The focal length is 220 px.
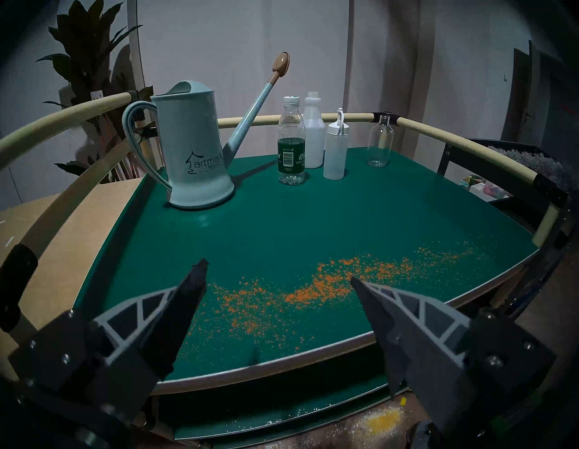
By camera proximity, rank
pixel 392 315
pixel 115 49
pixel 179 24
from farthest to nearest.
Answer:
pixel 179 24 > pixel 115 49 > pixel 392 315

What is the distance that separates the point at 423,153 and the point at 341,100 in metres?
0.939

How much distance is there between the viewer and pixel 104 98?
33.3cm

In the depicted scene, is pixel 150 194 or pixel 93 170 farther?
pixel 150 194

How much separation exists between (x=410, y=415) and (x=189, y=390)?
0.895 metres

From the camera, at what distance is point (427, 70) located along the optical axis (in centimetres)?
155.3

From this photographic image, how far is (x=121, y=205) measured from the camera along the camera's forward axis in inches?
19.15

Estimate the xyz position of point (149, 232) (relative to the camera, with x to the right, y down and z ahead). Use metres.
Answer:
(-0.234, 0.017, 0.362)

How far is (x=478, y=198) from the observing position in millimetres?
465

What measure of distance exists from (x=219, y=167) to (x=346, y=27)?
147.8cm

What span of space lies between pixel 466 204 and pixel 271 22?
4.567ft

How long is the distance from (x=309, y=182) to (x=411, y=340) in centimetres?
48.1

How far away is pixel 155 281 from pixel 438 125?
93.72 inches

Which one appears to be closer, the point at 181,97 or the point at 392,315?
the point at 392,315

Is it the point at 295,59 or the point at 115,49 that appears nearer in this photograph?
the point at 115,49

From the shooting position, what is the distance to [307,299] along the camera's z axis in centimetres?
25.5

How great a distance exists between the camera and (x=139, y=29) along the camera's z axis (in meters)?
1.032

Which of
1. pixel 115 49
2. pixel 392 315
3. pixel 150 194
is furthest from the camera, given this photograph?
pixel 115 49

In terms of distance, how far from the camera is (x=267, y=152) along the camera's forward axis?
65.41 inches

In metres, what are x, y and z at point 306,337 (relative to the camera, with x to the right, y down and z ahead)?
(0.022, 0.116, 0.216)

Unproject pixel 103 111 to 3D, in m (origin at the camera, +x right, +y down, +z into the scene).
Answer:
(-0.326, -0.201, 0.333)

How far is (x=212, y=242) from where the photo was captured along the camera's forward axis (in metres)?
0.340

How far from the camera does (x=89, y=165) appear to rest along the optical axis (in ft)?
3.806
